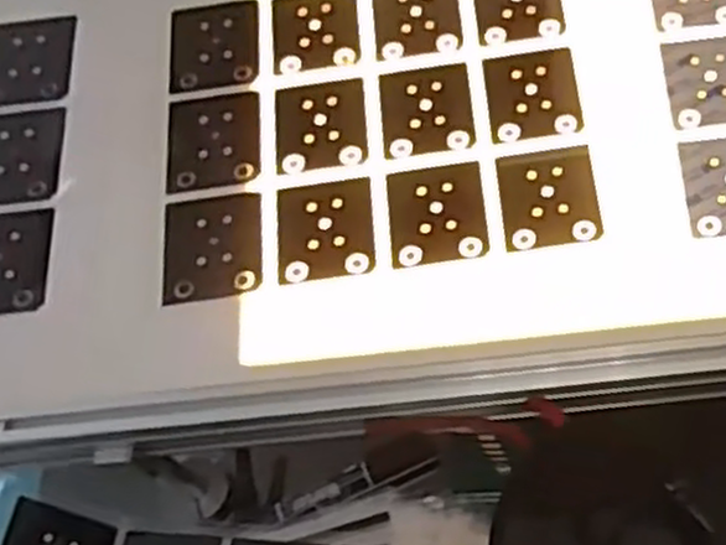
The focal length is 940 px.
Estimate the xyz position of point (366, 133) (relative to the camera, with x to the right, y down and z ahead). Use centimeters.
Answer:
(0.5, -7.7, 55.9)

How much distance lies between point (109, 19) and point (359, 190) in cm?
20.8

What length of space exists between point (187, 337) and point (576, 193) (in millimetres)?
219

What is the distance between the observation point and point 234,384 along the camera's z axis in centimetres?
50.5

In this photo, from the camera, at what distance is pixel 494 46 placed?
1.874ft

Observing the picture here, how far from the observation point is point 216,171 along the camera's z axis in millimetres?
570

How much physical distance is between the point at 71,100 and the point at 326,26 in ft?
0.516

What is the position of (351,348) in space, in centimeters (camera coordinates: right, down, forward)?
(-0.5, 4.0, 49.2)

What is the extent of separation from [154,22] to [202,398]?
25.0 cm

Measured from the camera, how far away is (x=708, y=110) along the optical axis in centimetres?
51.5

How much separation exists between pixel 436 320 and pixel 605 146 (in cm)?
13.7

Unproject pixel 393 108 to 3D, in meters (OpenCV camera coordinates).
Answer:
(0.020, -0.092, 0.563)

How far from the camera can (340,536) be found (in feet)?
1.684

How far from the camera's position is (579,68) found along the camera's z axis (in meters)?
0.546

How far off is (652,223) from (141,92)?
31.2 cm

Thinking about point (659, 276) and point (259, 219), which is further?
point (259, 219)

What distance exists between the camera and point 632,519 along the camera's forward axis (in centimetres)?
55.1

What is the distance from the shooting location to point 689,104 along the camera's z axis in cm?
51.8

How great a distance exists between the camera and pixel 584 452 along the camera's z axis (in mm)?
556

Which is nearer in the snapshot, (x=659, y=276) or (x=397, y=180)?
(x=659, y=276)

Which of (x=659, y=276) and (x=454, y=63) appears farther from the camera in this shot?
(x=454, y=63)
